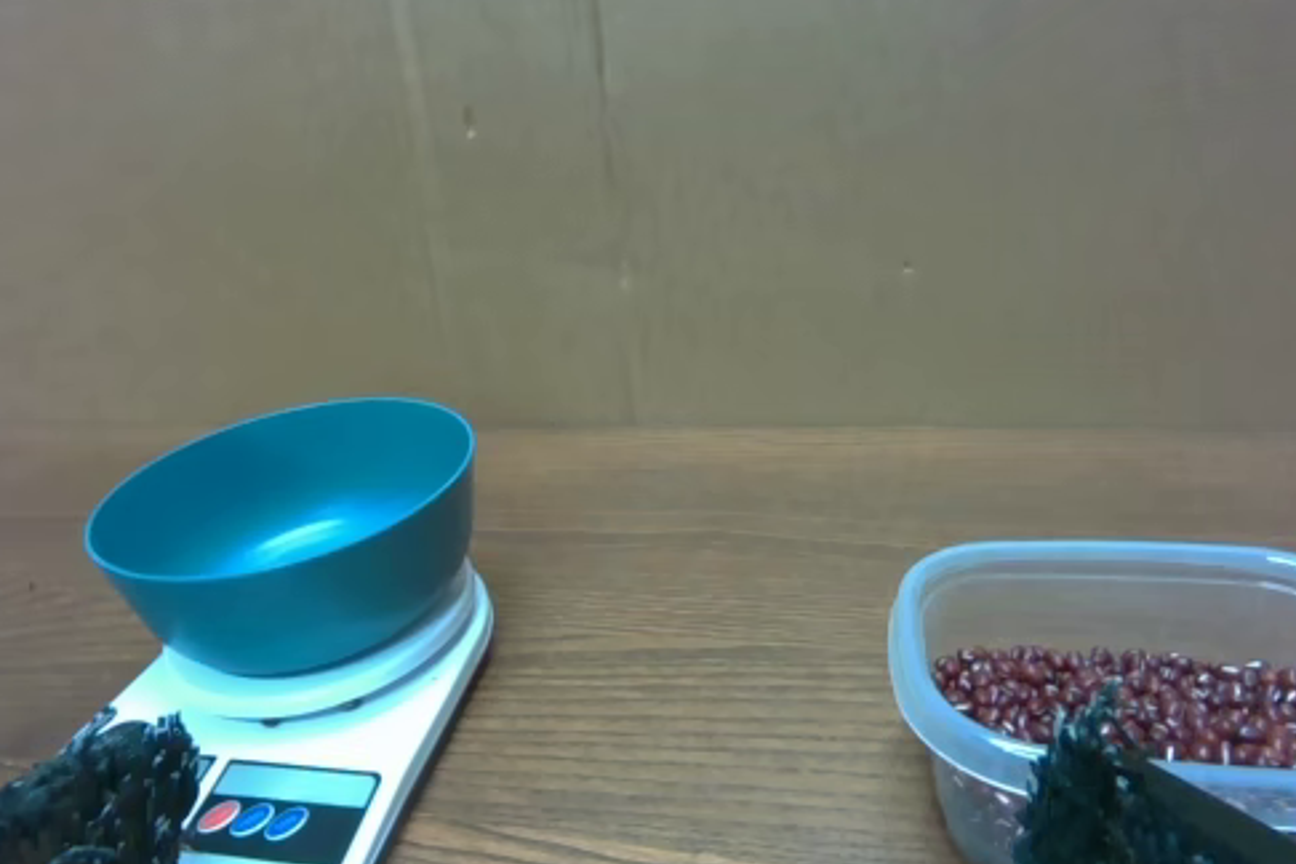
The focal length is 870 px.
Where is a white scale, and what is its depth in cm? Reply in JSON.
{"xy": [316, 740], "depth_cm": 34.2}
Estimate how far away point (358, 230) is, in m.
0.648
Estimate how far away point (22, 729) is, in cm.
40.4
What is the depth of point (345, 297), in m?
0.673
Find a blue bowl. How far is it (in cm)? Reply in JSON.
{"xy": [281, 537], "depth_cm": 44.9}
